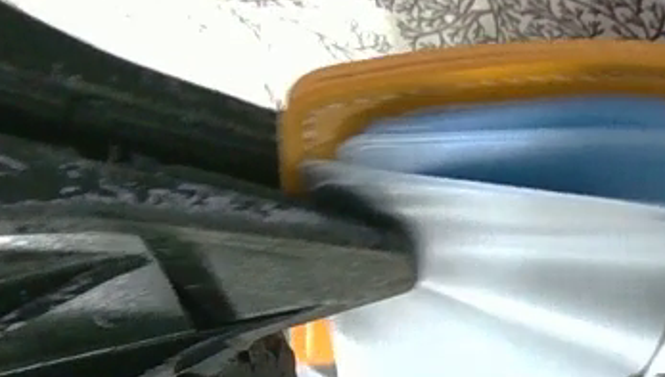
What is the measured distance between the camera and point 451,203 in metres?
0.105

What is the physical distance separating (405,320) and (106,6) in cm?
11.9

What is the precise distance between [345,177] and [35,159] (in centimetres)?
3.3

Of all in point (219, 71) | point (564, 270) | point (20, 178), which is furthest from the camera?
point (219, 71)

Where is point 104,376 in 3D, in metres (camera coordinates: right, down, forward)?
(-0.030, 0.025, 0.118)

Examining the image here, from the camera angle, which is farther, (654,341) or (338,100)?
(654,341)

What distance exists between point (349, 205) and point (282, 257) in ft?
0.036

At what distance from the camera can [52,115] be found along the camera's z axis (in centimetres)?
9.9

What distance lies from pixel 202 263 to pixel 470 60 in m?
0.040

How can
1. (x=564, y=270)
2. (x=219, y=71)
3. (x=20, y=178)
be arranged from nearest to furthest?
(x=20, y=178)
(x=564, y=270)
(x=219, y=71)

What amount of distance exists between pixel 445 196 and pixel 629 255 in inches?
1.09

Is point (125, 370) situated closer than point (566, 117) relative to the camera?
No

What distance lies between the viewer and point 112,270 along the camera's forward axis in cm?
10.2

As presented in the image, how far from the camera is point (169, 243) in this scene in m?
0.099

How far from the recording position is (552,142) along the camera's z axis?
9.7cm

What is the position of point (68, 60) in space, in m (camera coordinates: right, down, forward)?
(-0.029, -0.014, 0.102)

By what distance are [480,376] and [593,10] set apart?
2.57 inches

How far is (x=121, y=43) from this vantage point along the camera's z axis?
0.723ft

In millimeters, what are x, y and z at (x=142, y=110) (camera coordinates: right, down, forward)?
(-21, -9, 103)

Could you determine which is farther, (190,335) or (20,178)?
(190,335)

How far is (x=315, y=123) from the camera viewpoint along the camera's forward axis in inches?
3.88

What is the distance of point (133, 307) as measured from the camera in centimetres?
11.0

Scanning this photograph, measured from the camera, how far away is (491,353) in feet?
0.439
